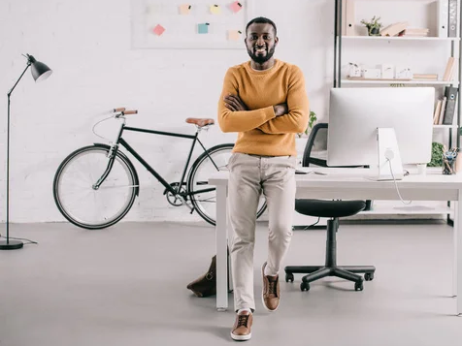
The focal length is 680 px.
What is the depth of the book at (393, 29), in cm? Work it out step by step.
Opposite edges: (380, 31), (407, 27)
True span ~ 20.6 cm
Span in the image = sqrt((407 - 380)**2 + (31 - 27)**2) = 27 px
Depth = focal length * true span / span in the image = 680 * 20.6 / 27 = 518.8 cm
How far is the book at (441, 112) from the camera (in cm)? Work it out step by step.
Opposite edges: (444, 96), (439, 125)
True span ~ 22.2 cm
Span in the image = sqrt((444 - 439)**2 + (125 - 96)**2) = 29 px
Depth = focal length * true span / span in the image = 680 * 22.2 / 29 = 520.6 cm
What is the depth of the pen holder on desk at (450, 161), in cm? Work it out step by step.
Opposite edges: (451, 148), (448, 174)
True span ~ 13.0 cm
Span in the image = sqrt((451 - 448)**2 + (174 - 148)**2) = 26 px
Depth = focal length * true span / span in the image = 680 * 13.0 / 26 = 340.0 cm
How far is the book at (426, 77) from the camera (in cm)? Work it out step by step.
Opposite edges: (412, 76), (438, 77)
True span ~ 19.6 cm
Span in the image = sqrt((438 - 412)**2 + (77 - 76)**2) = 26 px
Depth = focal length * true span / span in the image = 680 * 19.6 / 26 = 512.6 cm
